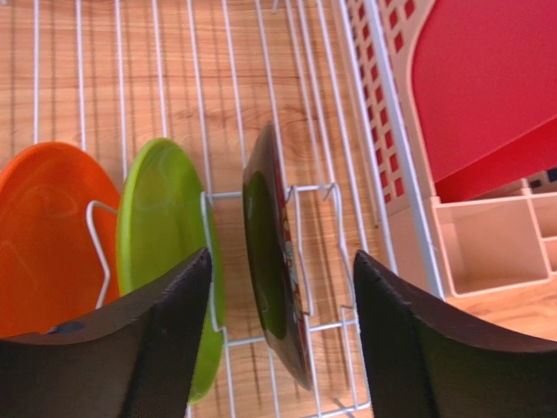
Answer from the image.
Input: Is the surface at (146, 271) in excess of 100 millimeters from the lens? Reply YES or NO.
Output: YES
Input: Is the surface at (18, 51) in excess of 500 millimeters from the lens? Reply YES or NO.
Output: NO
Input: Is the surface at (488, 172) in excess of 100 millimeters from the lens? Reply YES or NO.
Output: YES
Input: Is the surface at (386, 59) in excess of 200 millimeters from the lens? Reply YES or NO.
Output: YES
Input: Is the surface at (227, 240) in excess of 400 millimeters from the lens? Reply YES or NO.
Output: NO
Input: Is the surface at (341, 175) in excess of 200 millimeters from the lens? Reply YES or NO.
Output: YES
